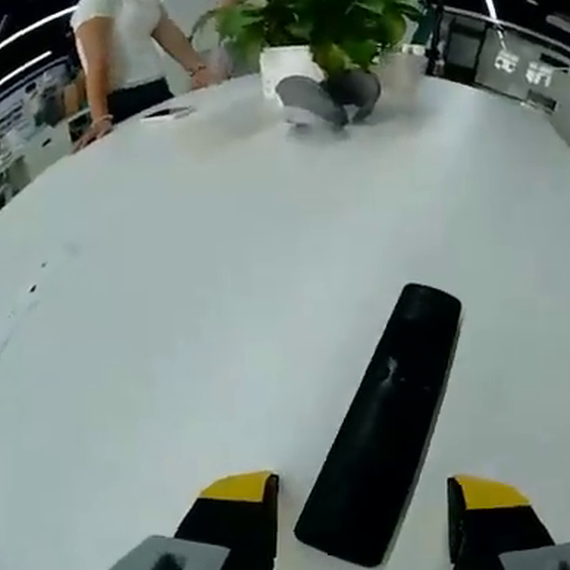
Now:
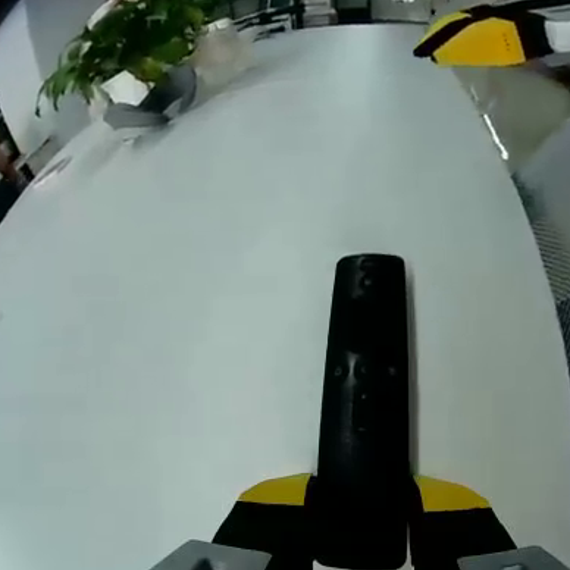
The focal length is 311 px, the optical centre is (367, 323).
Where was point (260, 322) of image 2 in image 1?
[543, 432]
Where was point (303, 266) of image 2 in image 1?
[567, 383]
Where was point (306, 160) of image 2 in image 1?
[537, 259]
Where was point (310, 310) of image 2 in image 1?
out of view
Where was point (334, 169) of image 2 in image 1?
[563, 282]
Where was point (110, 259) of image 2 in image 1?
[309, 271]
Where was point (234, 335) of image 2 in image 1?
[521, 441]
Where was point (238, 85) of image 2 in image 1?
[412, 121]
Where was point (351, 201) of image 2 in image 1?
out of view
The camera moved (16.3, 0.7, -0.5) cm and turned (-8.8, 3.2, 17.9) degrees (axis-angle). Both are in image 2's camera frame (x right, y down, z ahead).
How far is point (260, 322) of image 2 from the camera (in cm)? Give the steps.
Same point in image 1: (543, 432)
Lens distortion: too large to triangulate
Depth ≈ 16.7 cm
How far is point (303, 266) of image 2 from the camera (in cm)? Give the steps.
Same point in image 1: (567, 383)
Lens distortion: too large to triangulate
Depth ≈ 18.5 cm
